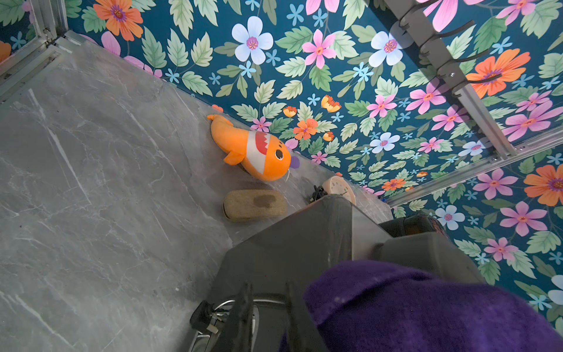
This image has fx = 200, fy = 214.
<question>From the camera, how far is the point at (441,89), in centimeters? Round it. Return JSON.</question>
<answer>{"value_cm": 50}</answer>
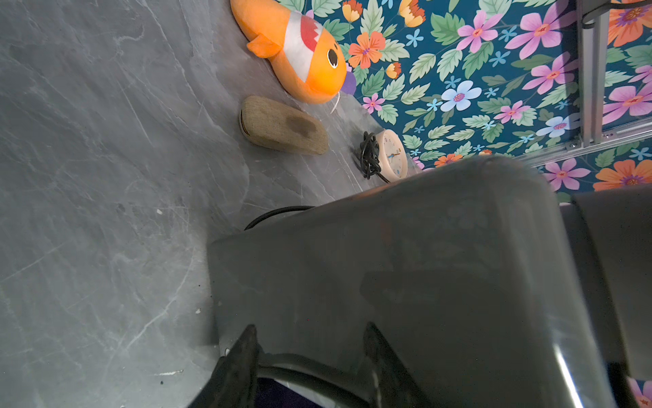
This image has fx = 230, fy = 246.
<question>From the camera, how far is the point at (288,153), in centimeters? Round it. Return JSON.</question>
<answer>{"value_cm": 37}</answer>
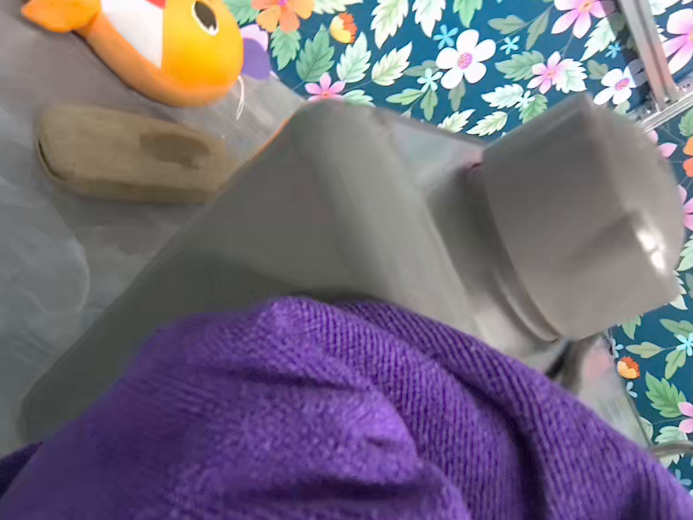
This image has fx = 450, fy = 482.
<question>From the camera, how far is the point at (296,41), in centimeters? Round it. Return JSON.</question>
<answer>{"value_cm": 63}</answer>
